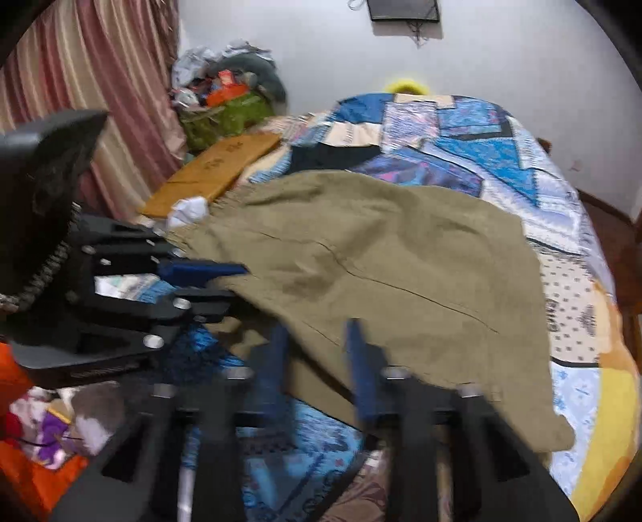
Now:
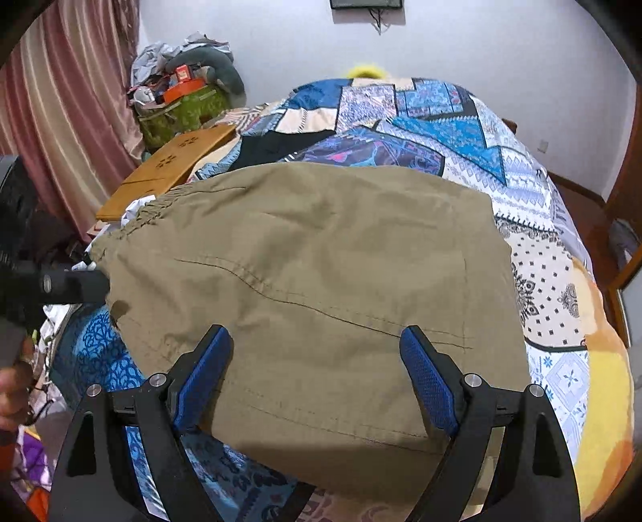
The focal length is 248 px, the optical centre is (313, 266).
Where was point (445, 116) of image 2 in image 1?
[484, 136]
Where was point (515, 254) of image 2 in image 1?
[541, 273]
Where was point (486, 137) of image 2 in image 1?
[522, 159]
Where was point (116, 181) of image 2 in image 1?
[158, 179]
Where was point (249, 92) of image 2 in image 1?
[292, 101]
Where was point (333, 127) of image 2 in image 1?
[378, 143]
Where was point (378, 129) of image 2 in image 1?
[423, 150]
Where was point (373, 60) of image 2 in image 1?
[411, 73]
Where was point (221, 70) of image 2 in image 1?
[263, 77]
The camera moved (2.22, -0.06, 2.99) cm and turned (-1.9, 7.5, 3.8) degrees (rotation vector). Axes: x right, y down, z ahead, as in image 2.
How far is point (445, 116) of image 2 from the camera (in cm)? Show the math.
In image 1: (484, 136)
Lens distortion: too large to triangulate
Estimated depth: about 50.0 cm
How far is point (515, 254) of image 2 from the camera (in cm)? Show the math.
In image 1: (541, 273)
Lens distortion: too large to triangulate
Estimated depth: about 24.9 cm
